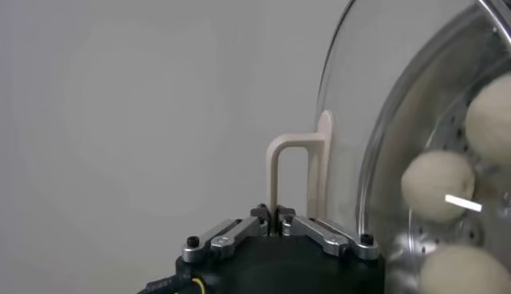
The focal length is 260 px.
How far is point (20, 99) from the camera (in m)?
0.559
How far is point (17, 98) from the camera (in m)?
0.559
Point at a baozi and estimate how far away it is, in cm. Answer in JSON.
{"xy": [437, 186], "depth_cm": 26.4}
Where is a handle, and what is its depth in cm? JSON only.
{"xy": [295, 168], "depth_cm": 55.2}
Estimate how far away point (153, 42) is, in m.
0.526
